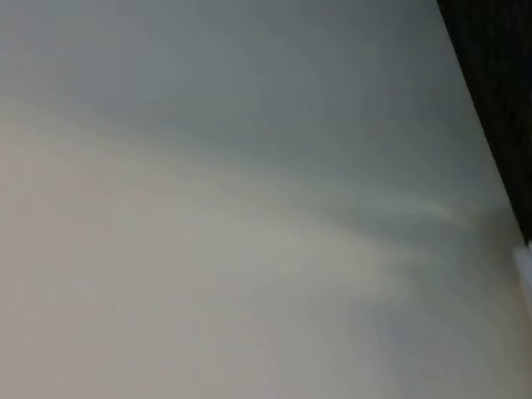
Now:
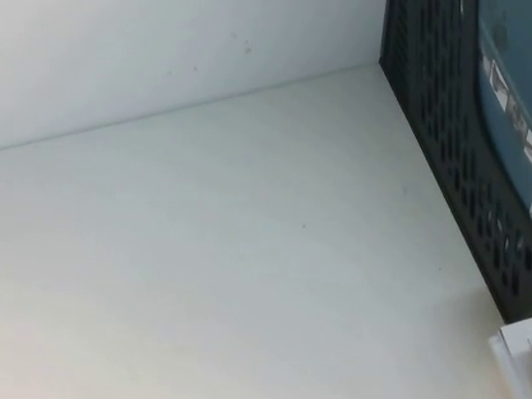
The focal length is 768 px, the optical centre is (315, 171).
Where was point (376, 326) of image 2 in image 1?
[383, 227]
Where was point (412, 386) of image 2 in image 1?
[415, 297]
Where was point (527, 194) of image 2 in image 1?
out of view
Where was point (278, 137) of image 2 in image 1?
[300, 12]
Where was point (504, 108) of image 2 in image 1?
out of view
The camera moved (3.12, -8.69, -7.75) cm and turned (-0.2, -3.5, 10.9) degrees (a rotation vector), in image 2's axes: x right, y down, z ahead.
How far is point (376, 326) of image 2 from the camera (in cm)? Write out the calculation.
In image 1: (383, 227)
Lens distortion: small
With the camera's turn undone = (383, 227) rotated by (0.2, 3.5, -10.9) degrees = (440, 206)
Parallax in y = 206 − 326 = -120 px
Pixels from centre = 206 − 171 = 35 px
Depth = (focal length × move down − pixels from centre × move ahead) ÷ parallax = (768 × (-8.69) − 35 × (-7.75)) ÷ (-120) = (-6673.92 − (-271.25)) ÷ (-120) = -6402.67 ÷ (-120) = 53.4 cm
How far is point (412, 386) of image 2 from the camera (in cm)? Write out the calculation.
In image 1: (415, 297)
Lens distortion: small
With the camera's turn undone = (415, 297) rotated by (0.2, 3.5, -10.9) degrees = (485, 270)
Parallax in y = 270 − 386 = -116 px
Pixels from centre = 270 − 171 = 99 px
Depth = (focal length × move down − pixels from centre × move ahead) ÷ parallax = (768 × (-8.69) − 99 × (-7.75)) ÷ (-116) = (-6673.92 − (-767.25)) ÷ (-116) = -5906.67 ÷ (-116) = 50.9 cm
